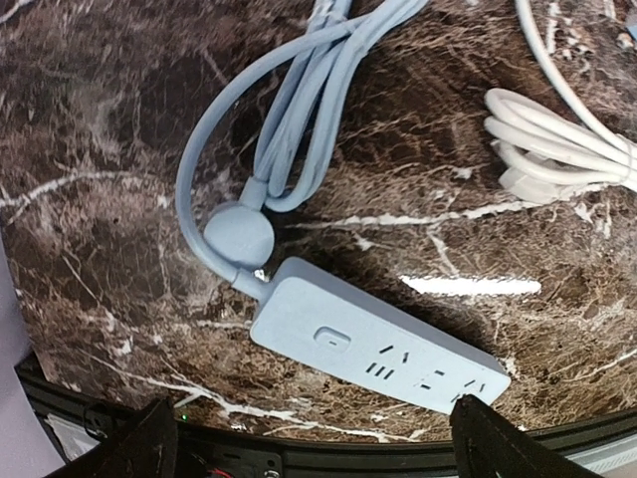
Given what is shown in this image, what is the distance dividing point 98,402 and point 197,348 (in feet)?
0.496

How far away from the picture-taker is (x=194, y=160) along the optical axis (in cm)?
13.8

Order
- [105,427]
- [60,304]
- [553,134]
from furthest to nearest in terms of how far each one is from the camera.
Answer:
1. [105,427]
2. [60,304]
3. [553,134]

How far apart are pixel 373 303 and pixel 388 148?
83mm

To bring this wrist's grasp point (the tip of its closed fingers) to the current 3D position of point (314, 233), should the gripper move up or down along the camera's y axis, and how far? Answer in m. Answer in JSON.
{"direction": "up", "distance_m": 0.058}

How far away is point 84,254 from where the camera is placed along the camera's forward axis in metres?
0.215

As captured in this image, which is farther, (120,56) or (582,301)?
(582,301)

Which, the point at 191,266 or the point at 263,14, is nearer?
the point at 263,14

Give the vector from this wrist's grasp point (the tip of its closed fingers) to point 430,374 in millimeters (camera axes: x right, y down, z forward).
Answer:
(67, 23, 86)

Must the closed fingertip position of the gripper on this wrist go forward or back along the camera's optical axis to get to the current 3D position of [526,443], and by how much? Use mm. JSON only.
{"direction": "back", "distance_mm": 33}

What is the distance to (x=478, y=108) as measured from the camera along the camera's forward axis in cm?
16.6

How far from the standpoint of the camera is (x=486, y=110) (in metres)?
0.166

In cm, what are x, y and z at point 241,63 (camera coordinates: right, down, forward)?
(-3.8, -9.8, 17.0)

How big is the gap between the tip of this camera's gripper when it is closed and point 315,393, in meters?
0.152

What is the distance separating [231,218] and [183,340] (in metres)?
0.119

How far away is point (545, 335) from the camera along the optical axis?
206 millimetres

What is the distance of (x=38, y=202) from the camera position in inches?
8.12

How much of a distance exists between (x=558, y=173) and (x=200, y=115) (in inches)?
7.66

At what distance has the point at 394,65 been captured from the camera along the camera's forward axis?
164 mm

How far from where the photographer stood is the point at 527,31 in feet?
0.457

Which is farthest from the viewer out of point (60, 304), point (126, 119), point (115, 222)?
point (60, 304)

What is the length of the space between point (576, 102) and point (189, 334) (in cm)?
28.8

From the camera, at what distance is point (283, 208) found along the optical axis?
16.7 cm

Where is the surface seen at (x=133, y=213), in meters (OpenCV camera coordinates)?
(-0.115, -0.017, 0.202)

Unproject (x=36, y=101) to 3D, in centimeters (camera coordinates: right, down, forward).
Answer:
(-20.3, -10.3, 18.2)

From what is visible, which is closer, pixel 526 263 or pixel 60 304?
pixel 526 263

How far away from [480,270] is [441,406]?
0.091 metres
